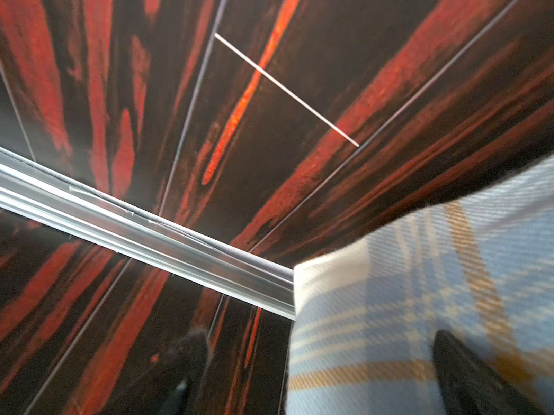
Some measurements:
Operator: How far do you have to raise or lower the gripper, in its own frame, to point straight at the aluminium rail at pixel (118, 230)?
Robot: 1.7 inches down
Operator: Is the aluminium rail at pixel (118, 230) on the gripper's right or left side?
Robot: left
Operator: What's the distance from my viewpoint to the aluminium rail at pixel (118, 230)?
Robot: about 9.7 inches
